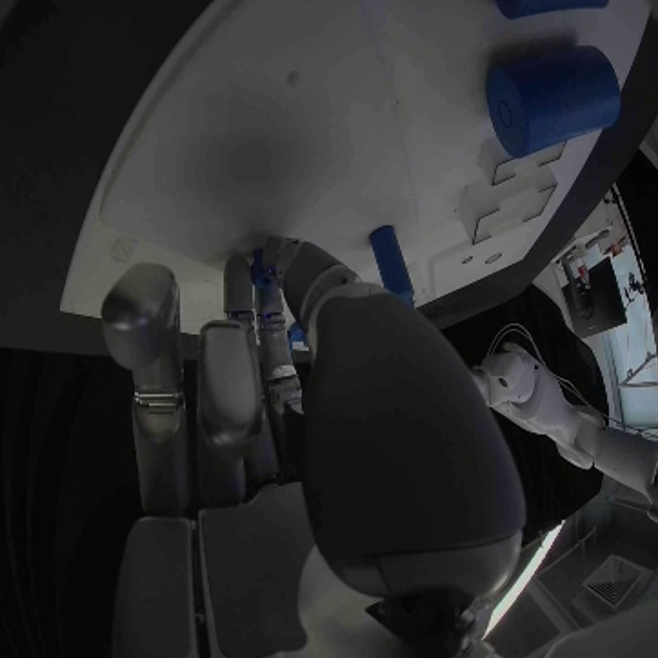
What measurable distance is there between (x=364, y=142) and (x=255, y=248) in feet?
0.22

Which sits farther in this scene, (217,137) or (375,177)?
(375,177)

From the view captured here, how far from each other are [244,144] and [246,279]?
0.195 ft

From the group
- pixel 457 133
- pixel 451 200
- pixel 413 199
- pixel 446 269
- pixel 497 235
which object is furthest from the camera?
pixel 446 269

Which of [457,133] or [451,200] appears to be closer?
[457,133]

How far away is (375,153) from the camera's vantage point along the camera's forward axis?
90mm

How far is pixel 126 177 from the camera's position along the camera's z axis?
58mm

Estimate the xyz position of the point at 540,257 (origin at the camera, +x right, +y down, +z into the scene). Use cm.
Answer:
(38.7, -10.7, 34.3)

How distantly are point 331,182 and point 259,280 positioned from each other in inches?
2.13

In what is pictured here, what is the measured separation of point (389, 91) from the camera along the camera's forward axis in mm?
67

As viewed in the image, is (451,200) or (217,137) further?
(451,200)

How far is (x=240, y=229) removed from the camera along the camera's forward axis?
105mm

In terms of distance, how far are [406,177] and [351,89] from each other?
53 millimetres

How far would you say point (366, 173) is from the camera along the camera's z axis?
0.10 m

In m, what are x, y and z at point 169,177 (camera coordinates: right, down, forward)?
(-0.054, -0.042, 0.067)

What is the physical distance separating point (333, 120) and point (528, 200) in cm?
15.2

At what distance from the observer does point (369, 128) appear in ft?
0.26

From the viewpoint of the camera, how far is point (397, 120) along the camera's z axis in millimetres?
78

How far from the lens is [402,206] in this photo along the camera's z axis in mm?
126

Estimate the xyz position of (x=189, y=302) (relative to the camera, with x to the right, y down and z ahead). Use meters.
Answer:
(-0.108, -0.017, 0.171)

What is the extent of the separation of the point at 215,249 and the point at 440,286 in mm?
288

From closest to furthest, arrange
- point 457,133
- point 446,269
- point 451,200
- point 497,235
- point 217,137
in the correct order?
point 217,137, point 457,133, point 451,200, point 497,235, point 446,269

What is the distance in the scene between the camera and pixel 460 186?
138 mm
